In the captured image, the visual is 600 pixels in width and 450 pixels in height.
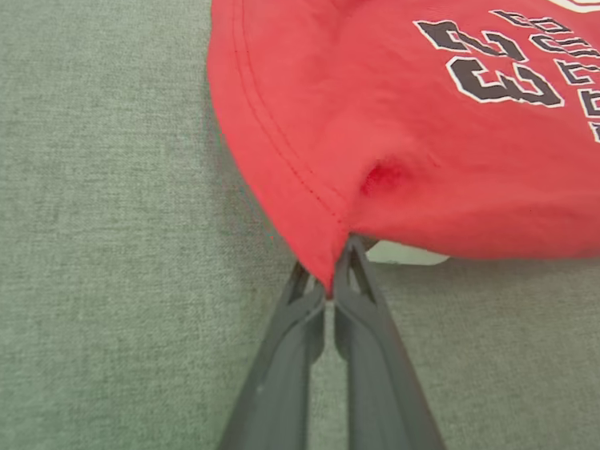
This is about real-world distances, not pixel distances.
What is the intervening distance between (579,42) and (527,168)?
0.677 feet

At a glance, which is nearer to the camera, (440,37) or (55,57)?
(55,57)

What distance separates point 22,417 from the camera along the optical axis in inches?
4.00

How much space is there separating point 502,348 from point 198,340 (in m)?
0.108

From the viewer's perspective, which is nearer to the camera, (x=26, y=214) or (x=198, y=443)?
(x=198, y=443)

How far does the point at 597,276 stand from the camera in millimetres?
165

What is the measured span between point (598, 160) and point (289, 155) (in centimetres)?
19.0

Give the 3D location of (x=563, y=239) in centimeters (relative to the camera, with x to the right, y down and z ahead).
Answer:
(11.5, 0.6, 15.9)

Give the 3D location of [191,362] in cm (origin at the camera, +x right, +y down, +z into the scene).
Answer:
(-3.3, 4.1, 11.6)

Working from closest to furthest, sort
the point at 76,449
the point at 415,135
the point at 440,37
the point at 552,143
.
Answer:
the point at 76,449
the point at 415,135
the point at 552,143
the point at 440,37

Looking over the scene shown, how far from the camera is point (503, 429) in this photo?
0.122 m

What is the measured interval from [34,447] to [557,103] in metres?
0.304

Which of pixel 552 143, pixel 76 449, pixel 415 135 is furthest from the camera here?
pixel 552 143

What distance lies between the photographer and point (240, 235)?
141mm

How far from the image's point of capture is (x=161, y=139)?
0.157 meters

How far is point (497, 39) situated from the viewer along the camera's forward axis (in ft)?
0.898

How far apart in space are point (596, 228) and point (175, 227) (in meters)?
0.182

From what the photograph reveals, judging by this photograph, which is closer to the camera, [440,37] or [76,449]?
[76,449]

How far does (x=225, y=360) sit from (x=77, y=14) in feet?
0.618

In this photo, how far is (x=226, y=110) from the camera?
15.0 centimetres

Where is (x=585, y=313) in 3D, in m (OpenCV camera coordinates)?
(0.121, 0.038, 0.153)

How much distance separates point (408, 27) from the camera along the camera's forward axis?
25.5 cm

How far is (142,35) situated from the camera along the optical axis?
19.4cm
